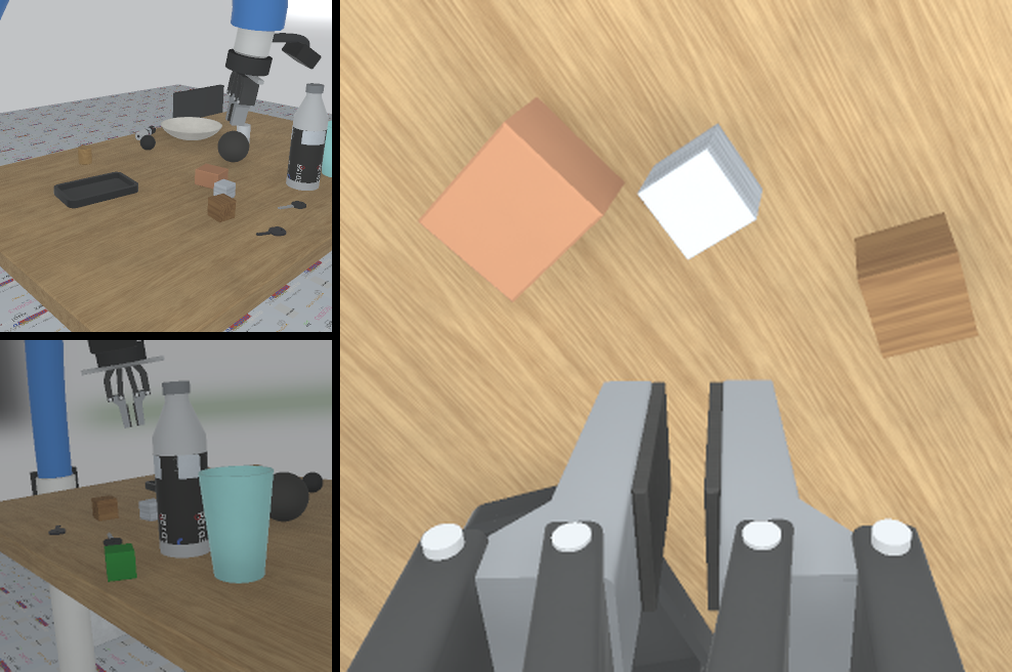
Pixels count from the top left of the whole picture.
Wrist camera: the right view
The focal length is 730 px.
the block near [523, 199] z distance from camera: 9.2 inches
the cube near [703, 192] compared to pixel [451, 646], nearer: pixel [451, 646]
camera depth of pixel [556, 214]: 9.2 inches
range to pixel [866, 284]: 8.9 inches
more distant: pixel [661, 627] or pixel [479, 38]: pixel [661, 627]
